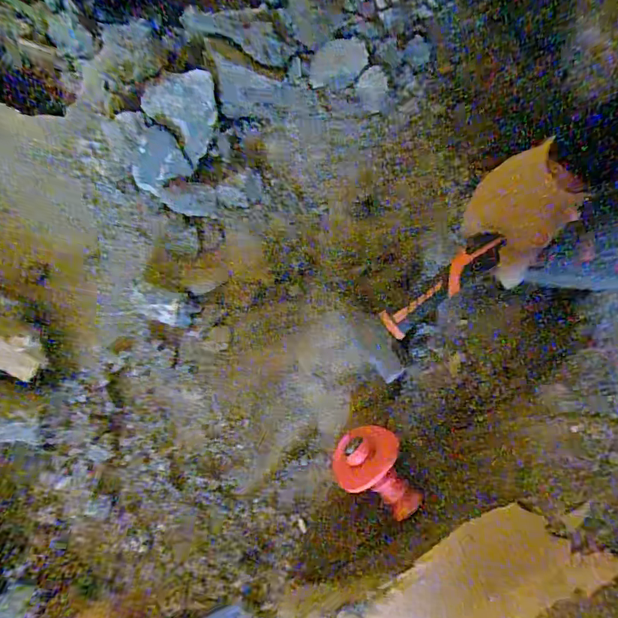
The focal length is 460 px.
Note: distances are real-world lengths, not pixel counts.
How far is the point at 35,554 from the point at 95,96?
0.562m

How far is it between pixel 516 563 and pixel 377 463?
155 millimetres

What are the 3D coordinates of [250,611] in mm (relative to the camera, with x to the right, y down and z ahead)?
(-61, 314, 480)

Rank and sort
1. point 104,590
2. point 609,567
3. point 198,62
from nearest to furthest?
1. point 609,567
2. point 104,590
3. point 198,62

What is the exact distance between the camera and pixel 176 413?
0.536 m

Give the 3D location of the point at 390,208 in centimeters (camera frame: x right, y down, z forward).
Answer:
(10.5, -12.9, 59.5)

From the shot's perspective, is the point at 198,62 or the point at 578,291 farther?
the point at 198,62

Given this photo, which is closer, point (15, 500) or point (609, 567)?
point (609, 567)

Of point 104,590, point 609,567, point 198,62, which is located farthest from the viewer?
point 198,62

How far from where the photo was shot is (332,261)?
57.8cm

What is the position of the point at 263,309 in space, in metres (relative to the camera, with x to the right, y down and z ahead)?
(-0.056, 0.001, 0.565)

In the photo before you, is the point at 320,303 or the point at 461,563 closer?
the point at 461,563

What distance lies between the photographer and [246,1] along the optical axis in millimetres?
652

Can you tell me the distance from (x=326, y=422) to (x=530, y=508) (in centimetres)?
22.1

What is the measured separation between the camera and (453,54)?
0.631m

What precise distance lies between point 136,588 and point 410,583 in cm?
28.5

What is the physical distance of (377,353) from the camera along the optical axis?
1.779ft

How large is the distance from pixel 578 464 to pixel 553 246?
0.222m

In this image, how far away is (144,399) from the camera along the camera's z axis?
53.9 centimetres

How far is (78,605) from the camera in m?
0.477

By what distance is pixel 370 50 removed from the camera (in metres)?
0.627

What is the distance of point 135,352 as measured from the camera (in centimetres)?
55.0

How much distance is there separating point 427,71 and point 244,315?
414 mm
